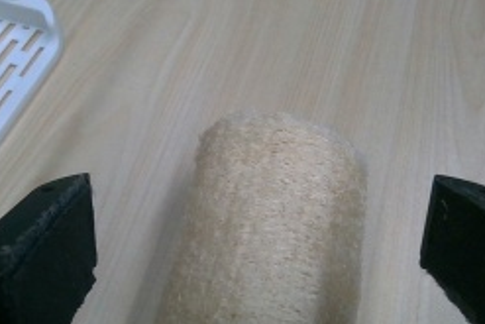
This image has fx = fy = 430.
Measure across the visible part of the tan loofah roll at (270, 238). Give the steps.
Real span ~ 5.8 cm
Edge pixels: (180, 221), (360, 256)
Span in the image = sqrt((360 - 180)**2 + (256 - 221)**2) = 183 px
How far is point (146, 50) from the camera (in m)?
0.236
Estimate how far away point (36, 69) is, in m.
0.223
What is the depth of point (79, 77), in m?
0.226
